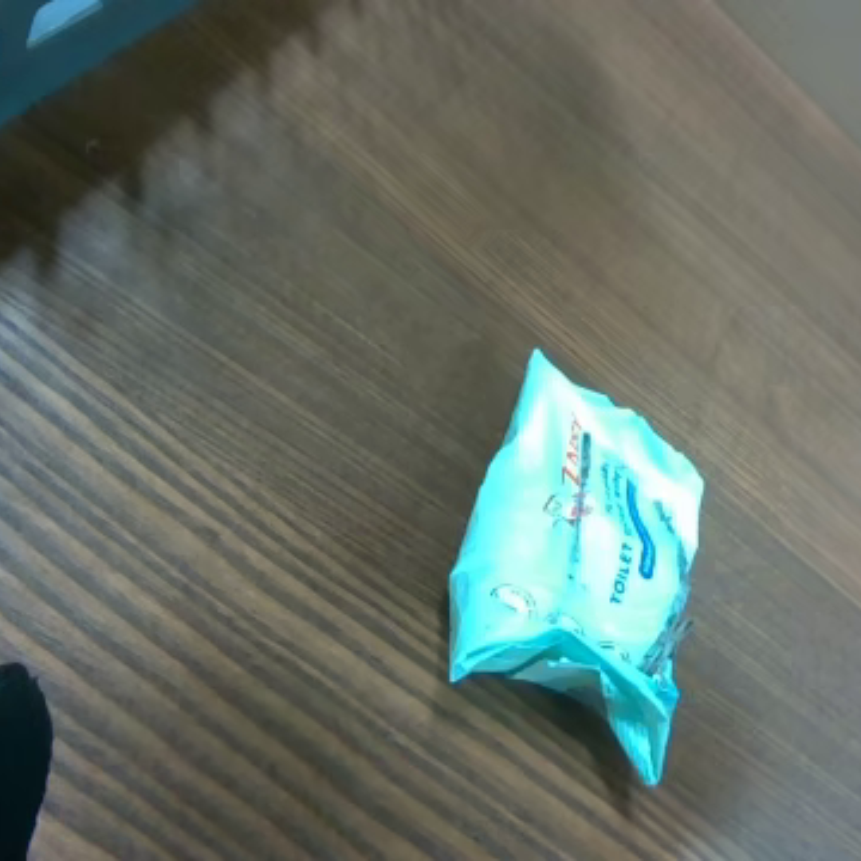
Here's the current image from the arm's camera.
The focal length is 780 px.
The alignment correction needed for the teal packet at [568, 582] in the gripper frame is 2cm right and 6cm down.
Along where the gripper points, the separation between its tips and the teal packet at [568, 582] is 10cm.
